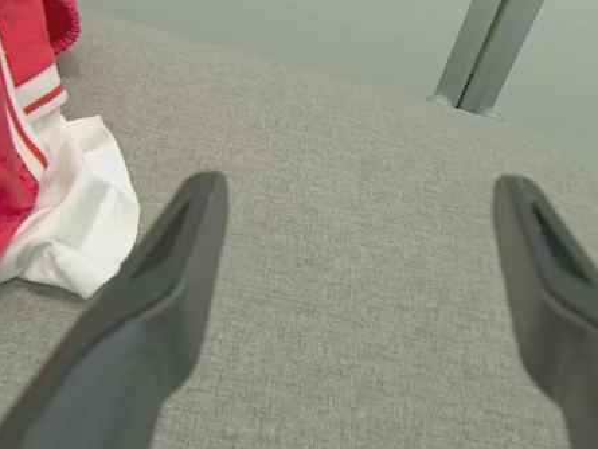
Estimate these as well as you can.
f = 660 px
farther from camera: the spot at pixel (457,242) or the spot at pixel (277,340)? Answer in JSON. -> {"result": "spot at pixel (457,242)"}
How far away does the spot at pixel (51,308) sit from the point where this was shot? Measure in centimeters. Answer in JSON. -> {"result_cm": 24.6}
Compute the norm of the vector from the spot at pixel (51,308) to the spot at pixel (457,242). Measure in centimeters. Answer in JSON. -> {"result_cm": 18.7}
Please tell me the depth of the spot at pixel (405,70) as seen from the camera. Measure in centimeters. Answer in JSON. -> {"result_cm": 75.8}
For this image, determine the depth of the spot at pixel (411,254). Measure in centimeters. Answer in JSON. -> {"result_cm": 31.0}
Given the spot at pixel (402,265) and the spot at pixel (544,79), return the one farther from the camera. Answer in JSON. -> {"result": "spot at pixel (544,79)"}
Any idea how far the spot at pixel (411,254) is from the spot at pixel (405,70)? Measure in centimeters. Answer in JSON. -> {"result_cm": 49.5}
